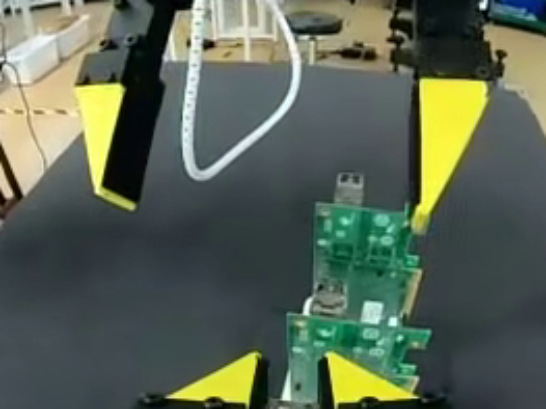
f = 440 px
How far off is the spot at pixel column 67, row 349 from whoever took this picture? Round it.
34 centimeters

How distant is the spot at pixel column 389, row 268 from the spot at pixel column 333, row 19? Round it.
208 centimeters

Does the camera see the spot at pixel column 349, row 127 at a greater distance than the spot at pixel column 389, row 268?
yes

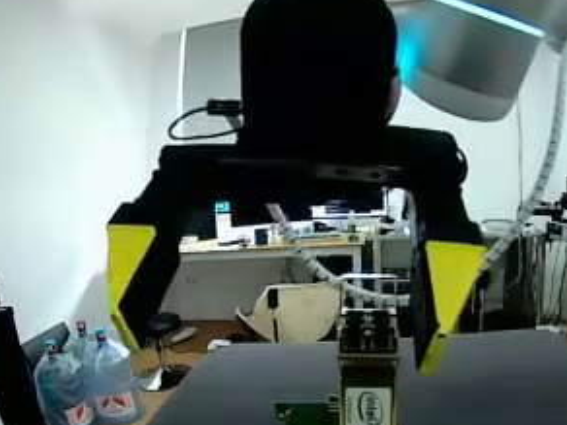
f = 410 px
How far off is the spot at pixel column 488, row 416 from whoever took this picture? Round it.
41 centimeters

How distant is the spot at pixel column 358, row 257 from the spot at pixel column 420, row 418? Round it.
199 centimeters

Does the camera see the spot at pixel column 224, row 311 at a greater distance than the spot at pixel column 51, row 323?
yes

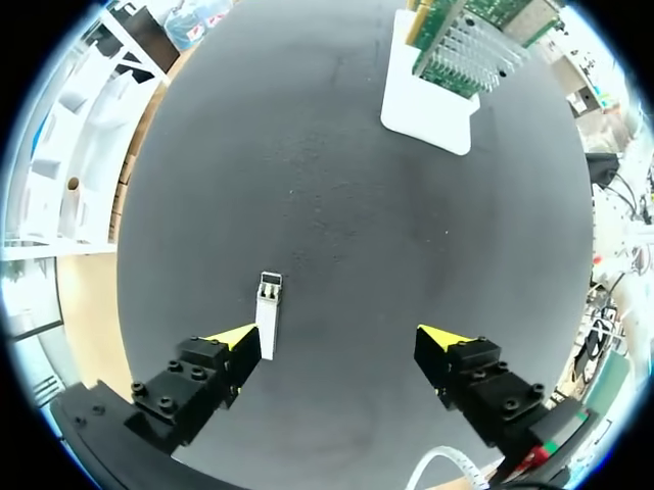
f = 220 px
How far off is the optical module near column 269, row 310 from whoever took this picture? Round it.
14 centimeters

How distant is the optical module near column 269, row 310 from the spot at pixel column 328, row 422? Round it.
12 centimeters

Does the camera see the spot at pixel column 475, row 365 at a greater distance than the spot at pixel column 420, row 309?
no

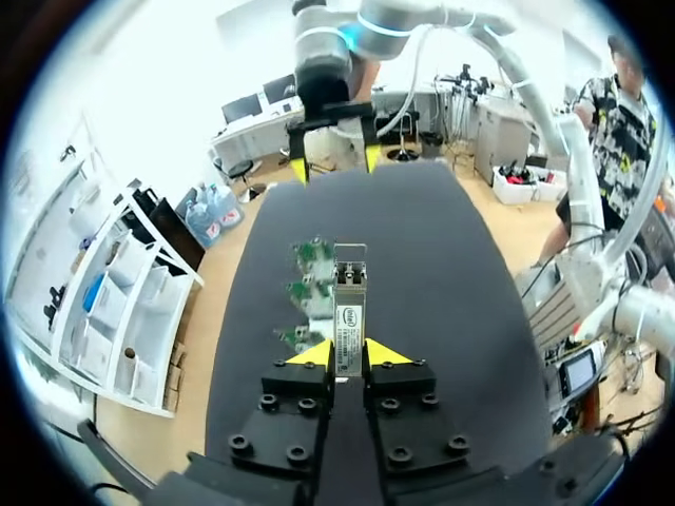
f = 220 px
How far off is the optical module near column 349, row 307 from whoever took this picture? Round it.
10 centimeters

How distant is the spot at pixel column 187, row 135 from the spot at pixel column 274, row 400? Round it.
292 centimeters

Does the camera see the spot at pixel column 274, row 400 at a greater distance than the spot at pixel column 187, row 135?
no

